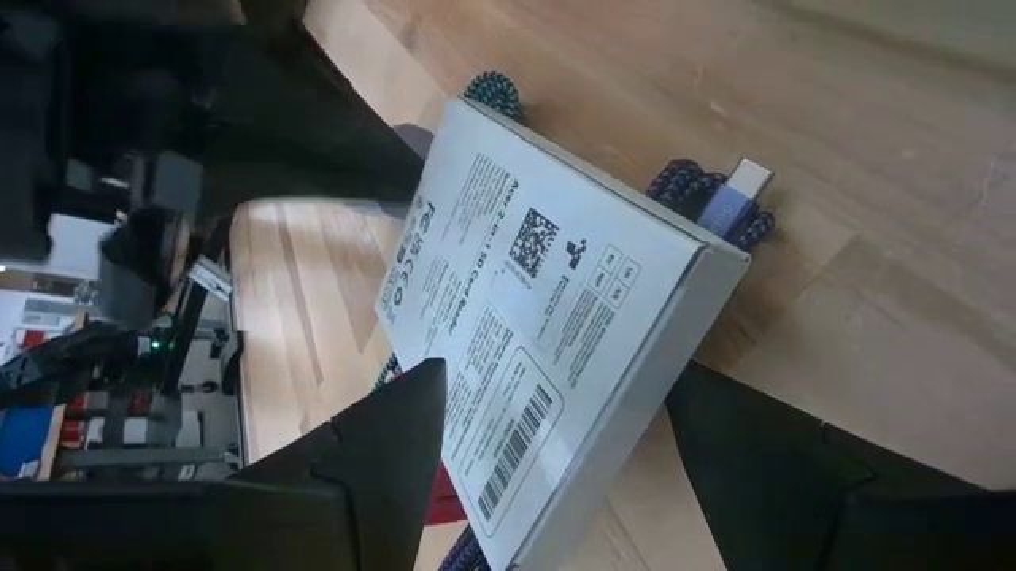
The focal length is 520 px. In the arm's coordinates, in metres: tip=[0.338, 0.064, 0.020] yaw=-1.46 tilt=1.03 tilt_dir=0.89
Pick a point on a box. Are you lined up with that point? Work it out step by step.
Box: at (559, 286)
Spot straight below the gripper: (560, 377)
Error right in the picture ≈ 0.006 m
Error up in the picture ≈ 0.017 m
Picture right, in the arm's axes = (cos(yaw), sin(yaw)) = (cos(-1.46), sin(-1.46)) = (0.111, -0.994)
Picture up, in the arm's axes = (-sin(yaw), cos(yaw)) = (0.994, 0.111)
Move = error right · picture right + error up · picture up = 0.006 · (0.111, -0.994) + 0.017 · (0.994, 0.111) = (0.018, -0.004) m
New position = tip + move = (0.338, 0.064) + (0.018, -0.004) = (0.356, 0.060) m
Distance to move = √(0.018² + (-0.004)²) = 0.018 m
Lined up (within 0.02 m)? 0.018 < 0.02, so yes
